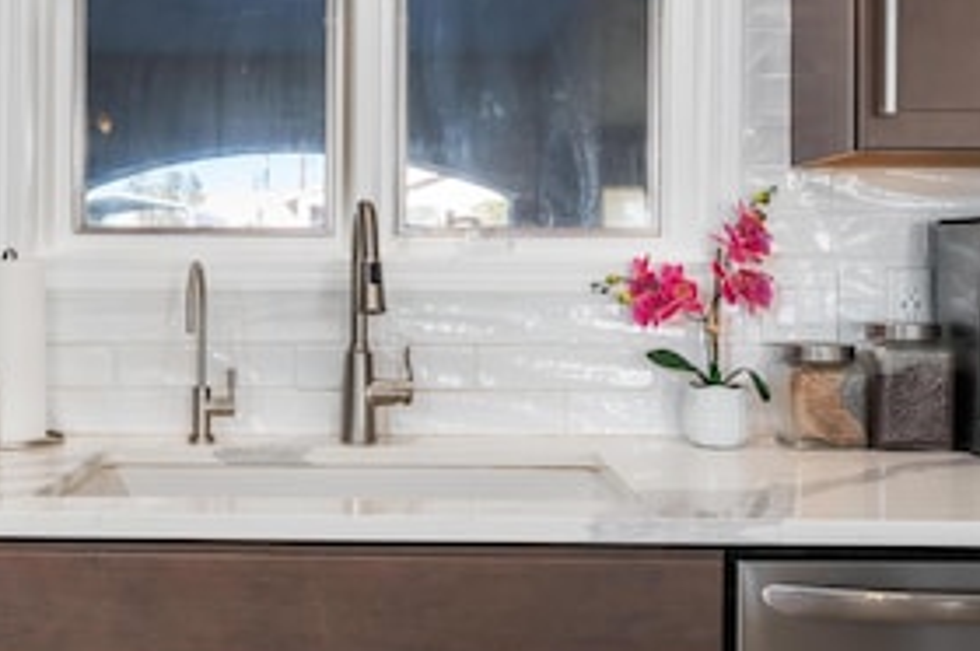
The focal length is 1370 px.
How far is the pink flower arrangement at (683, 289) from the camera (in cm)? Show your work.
Endpoints: (759, 188), (759, 400)
True span ~ 33.9 cm
Apparent span = 400 - 188 = 212 px
Distance from the camera = focal length * true span / apparent span = 1370 * 33.9 / 212 = 219.1 cm
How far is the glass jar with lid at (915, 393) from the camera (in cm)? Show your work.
Endpoints: (909, 322), (909, 451)
True span ~ 19.9 cm
Apparent span = 451 - 322 = 129 px
Distance from the camera = focal length * true span / apparent span = 1370 * 19.9 / 129 = 211.3 cm
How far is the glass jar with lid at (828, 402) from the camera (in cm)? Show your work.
Endpoints: (822, 341), (822, 448)
True span ~ 16.8 cm
Apparent span = 448 - 341 = 107 px
Distance from the camera = focal length * true span / apparent span = 1370 * 16.8 / 107 = 215.1 cm
